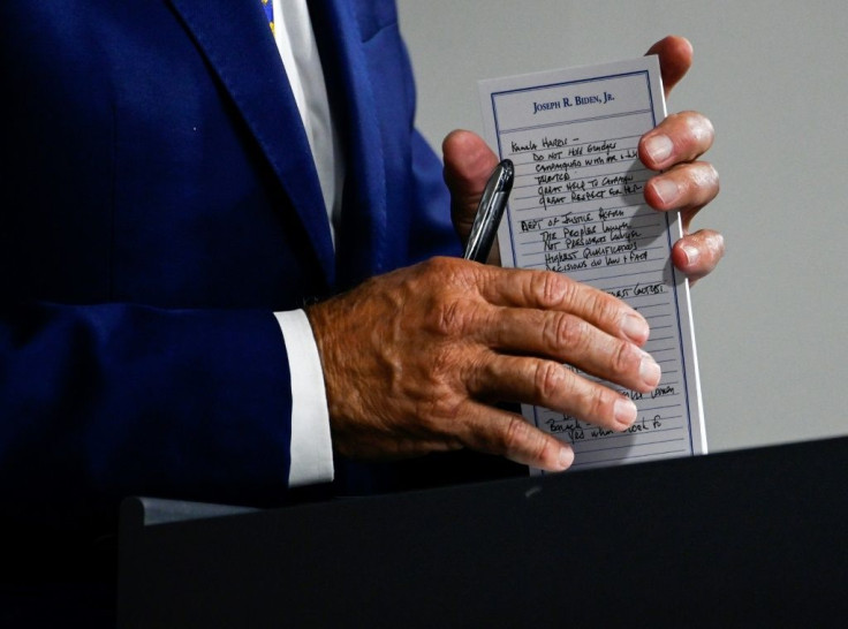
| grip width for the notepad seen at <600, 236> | 8.8cm. |
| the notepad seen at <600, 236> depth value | 84.7cm. |
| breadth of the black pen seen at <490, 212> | 1.3cm. |
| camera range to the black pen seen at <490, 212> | 84.7cm. |
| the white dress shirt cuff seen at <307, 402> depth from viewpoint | 82.6cm. |
